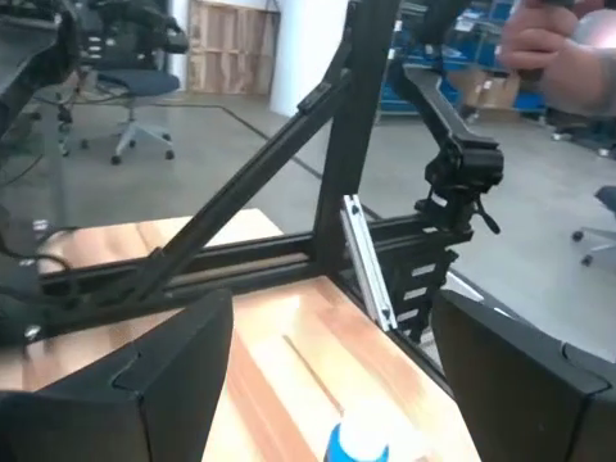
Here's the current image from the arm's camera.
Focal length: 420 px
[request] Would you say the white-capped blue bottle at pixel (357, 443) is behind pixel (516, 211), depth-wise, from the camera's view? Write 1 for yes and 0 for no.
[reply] 0
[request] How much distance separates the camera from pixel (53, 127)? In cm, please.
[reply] 149.3 cm
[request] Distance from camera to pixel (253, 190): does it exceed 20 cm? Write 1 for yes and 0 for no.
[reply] 1
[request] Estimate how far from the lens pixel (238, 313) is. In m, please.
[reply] 0.421 m
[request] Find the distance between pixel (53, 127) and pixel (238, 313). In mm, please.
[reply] 1448 mm
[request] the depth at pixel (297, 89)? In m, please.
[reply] 3.906 m
